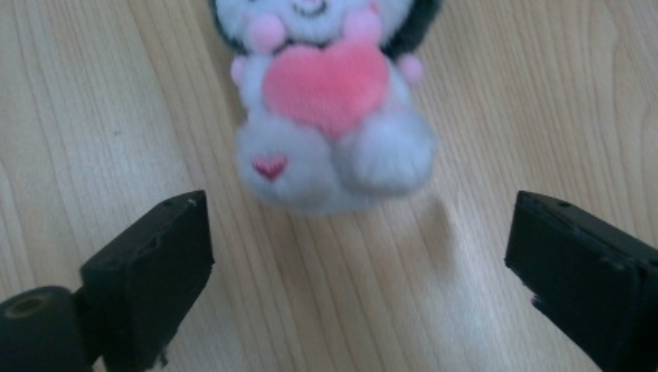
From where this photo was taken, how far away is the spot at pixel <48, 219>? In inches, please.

5.0in

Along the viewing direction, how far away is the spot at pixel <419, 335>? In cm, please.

12.4cm

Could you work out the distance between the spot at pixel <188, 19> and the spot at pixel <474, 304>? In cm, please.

15.6cm

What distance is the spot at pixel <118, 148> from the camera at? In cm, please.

12.9cm

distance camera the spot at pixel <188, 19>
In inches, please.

5.3in

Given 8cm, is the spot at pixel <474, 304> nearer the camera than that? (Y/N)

N

